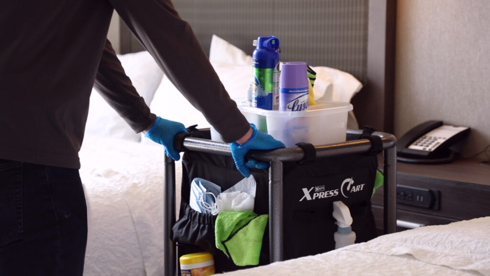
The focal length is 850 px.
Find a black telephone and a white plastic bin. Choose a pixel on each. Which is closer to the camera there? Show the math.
Black telephone: at (429, 143), depth ≈ 270.6 cm
White plastic bin: at (301, 123), depth ≈ 203.3 cm
Comparison: 203.3 < 270.6
Closer to the camera: white plastic bin
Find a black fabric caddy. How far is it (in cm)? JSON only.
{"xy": [296, 207], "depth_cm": 197.0}
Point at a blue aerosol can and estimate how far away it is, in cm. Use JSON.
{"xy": [266, 73], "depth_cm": 202.5}
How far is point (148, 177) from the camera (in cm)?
265.5
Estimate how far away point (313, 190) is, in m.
1.984
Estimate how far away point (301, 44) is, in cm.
321.2
